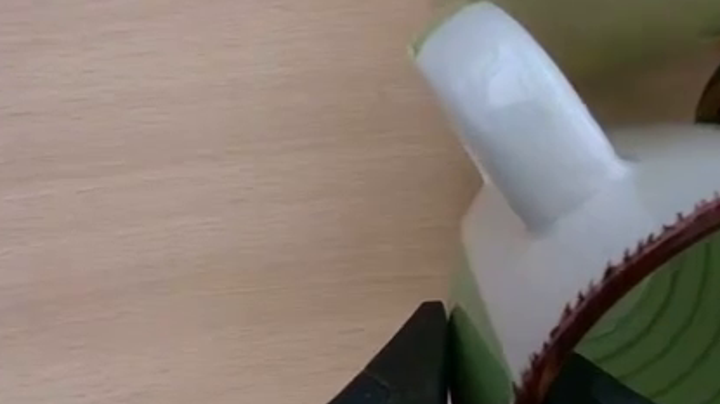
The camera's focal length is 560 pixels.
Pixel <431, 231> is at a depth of 0.18 m.
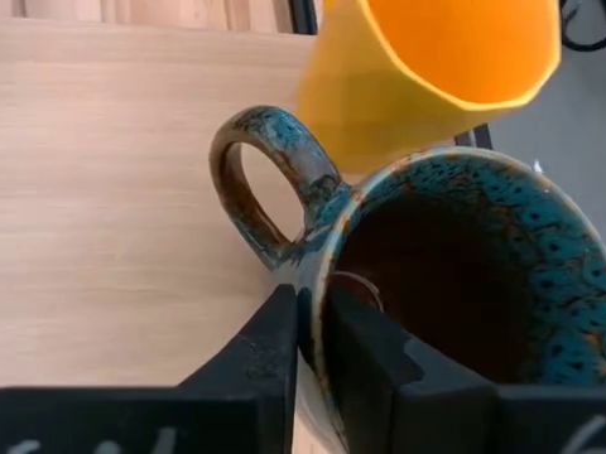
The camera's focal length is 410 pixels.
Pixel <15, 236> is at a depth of 0.18 m.
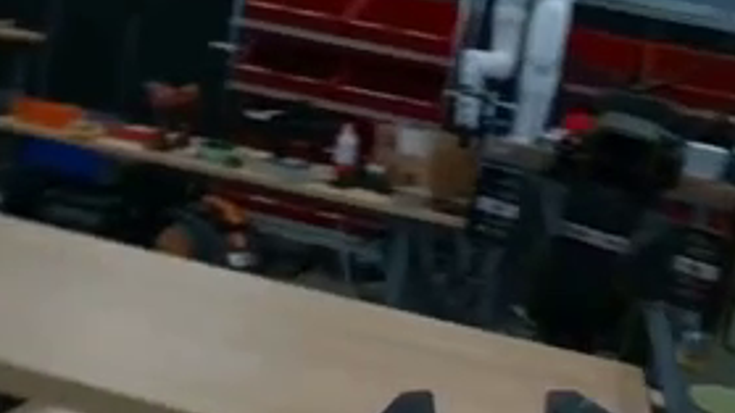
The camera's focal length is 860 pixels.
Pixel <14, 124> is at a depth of 3.67 m.
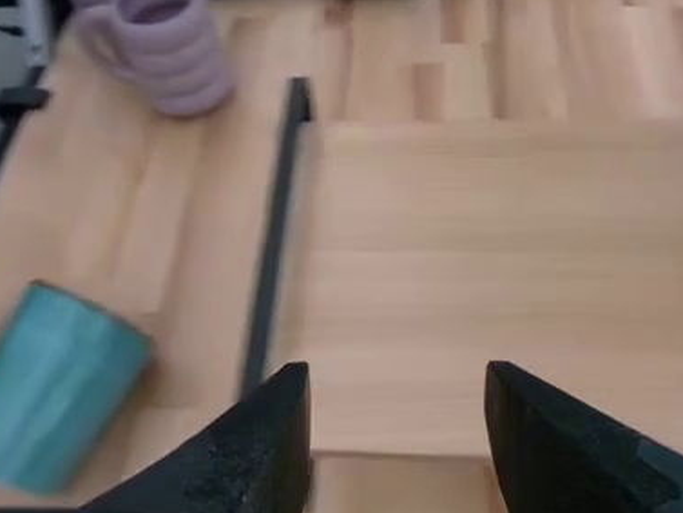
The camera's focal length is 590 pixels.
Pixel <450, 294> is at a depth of 0.29 m.
